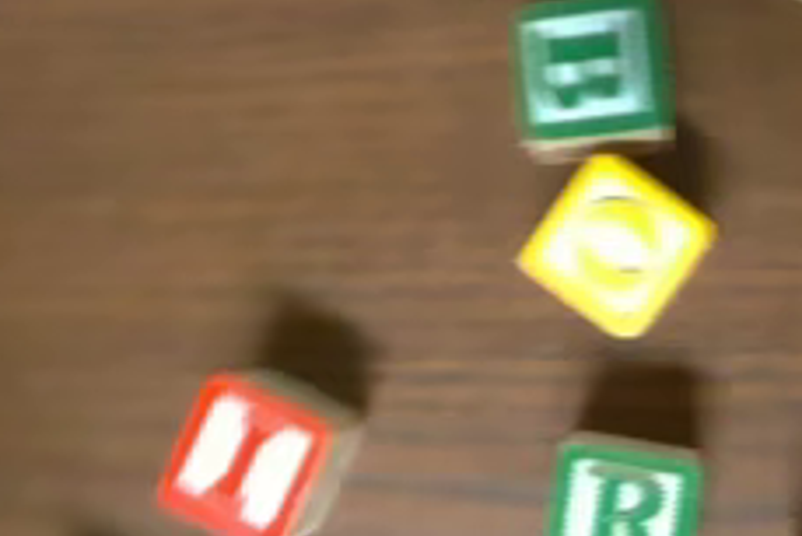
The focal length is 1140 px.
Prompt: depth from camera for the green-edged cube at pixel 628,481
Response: 23.6 centimetres

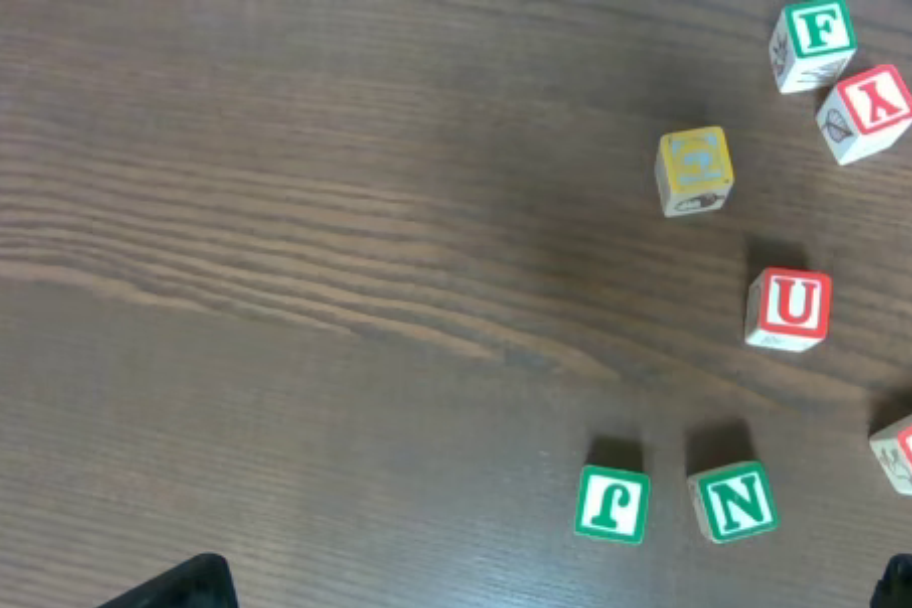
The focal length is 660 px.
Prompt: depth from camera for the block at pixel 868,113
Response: 30.9 centimetres

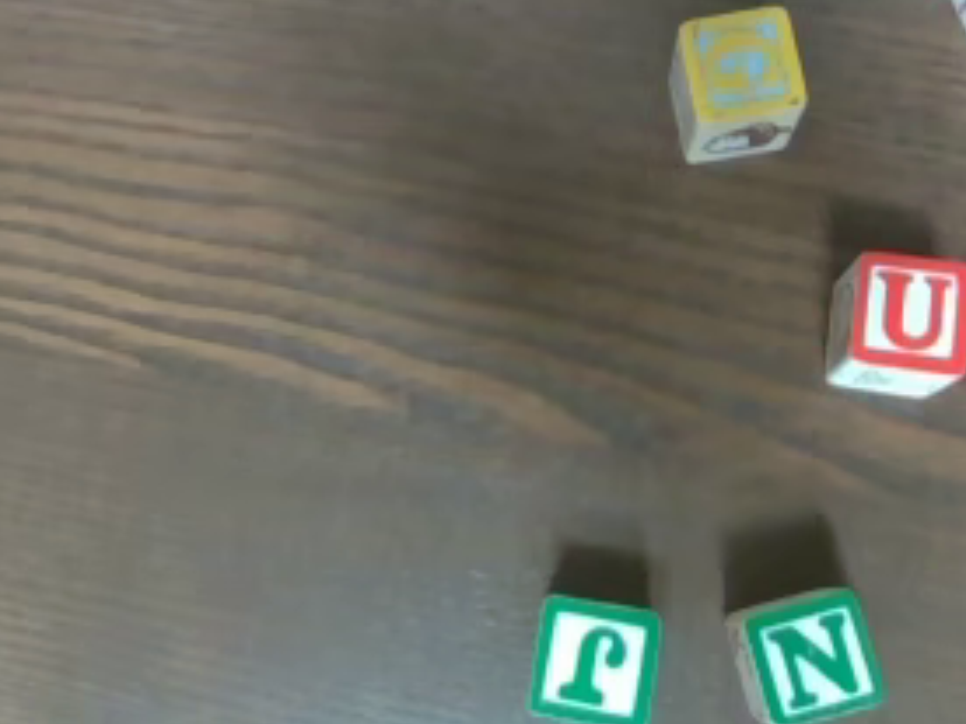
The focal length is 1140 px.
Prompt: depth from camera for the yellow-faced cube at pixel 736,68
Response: 31.1 centimetres

